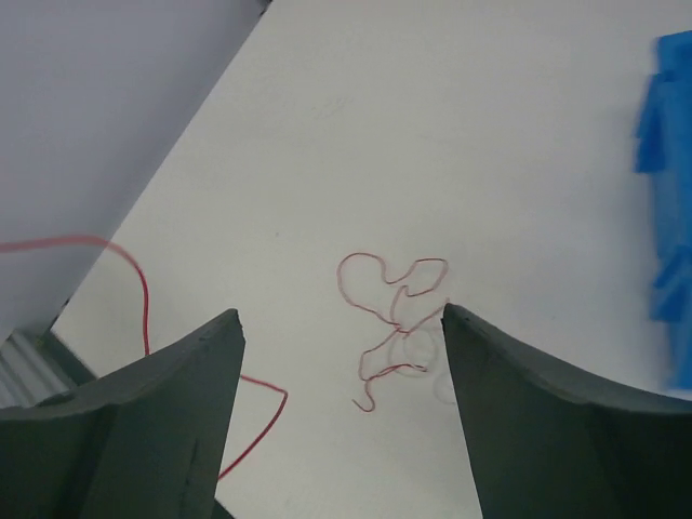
[INFO] the spot at <582, 482> → the spot at <488, 274> length (centimeters): 34.3
[INFO] range to the spot at <158, 258> (centimeters): 58.6
[INFO] the spot at <577, 403> z-depth (centimeters): 6.5
[INFO] the spot at <556, 252> camera range (centimeters): 37.6
[INFO] the spot at <488, 274> distance from lens (centimeters): 39.3
